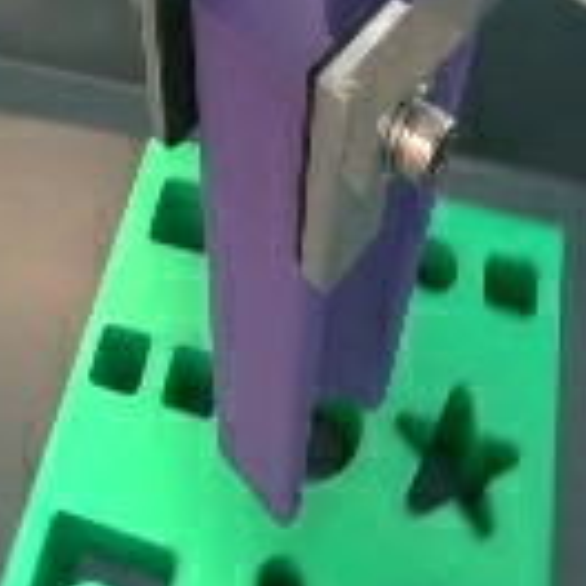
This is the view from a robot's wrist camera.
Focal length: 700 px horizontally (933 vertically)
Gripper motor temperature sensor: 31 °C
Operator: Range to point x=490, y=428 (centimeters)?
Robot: Its depth is about 32.9 cm.
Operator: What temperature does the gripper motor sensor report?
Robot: The gripper motor sensor reports 31 °C.
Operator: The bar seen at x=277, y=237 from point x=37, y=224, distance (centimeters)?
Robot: Around 32.7 cm, point to point.
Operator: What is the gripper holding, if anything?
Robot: A long purple object
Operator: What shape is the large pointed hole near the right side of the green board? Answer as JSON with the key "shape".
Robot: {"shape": "star"}
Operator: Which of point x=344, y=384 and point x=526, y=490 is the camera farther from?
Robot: The farther one is point x=526, y=490.
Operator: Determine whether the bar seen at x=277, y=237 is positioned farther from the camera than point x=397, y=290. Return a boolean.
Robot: False
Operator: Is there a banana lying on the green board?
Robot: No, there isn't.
